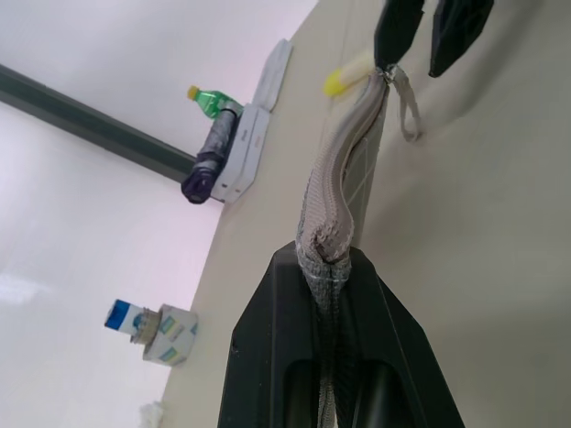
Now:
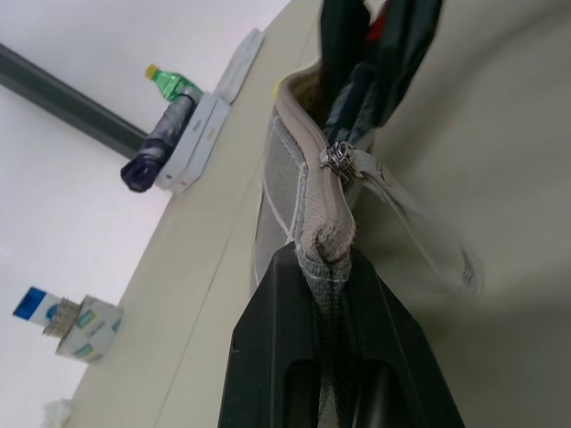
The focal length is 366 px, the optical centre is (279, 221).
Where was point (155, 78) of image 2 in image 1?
[196, 98]
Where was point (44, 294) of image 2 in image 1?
[129, 305]
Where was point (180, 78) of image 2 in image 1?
[219, 95]
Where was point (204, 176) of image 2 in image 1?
[259, 180]
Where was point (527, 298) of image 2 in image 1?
out of view
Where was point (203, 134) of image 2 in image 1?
[250, 142]
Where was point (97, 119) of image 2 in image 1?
[143, 145]
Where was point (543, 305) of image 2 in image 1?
out of view
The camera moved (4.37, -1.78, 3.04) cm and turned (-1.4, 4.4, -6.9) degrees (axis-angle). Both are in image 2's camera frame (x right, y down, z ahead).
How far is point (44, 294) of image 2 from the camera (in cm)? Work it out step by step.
Same point in image 1: (129, 305)
Lens distortion: small
With the camera's turn undone = (129, 305) rotated by (1.4, -4.4, 6.9) degrees = (87, 278)
Parallax in x = 87 - 44 = 43 px
Pixels from centre = 87 - 279 = -192 px
Depth = (focal length * move right - pixels from centre * move ahead) / parallax = (366 * 4.37 - (-192) * 3.04) / 43 = (1599.42 - (-583.68)) / 43 = 2183.1 / 43 = 50.8 cm
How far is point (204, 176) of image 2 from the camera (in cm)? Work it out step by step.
Same point in image 1: (259, 180)
Lens distortion: small
With the camera's turn undone = (259, 180) rotated by (1.4, -4.4, 6.9) degrees = (236, 167)
Parallax in x = 236 - 204 = 32 px
Pixels from centre = 236 - 279 = -43 px
Depth = (focal length * move right - pixels from centre * move ahead) / parallax = (366 * 4.37 - (-43) * 3.04) / 32 = (1599.42 - (-130.72)) / 32 = 1730.14 / 32 = 54.1 cm
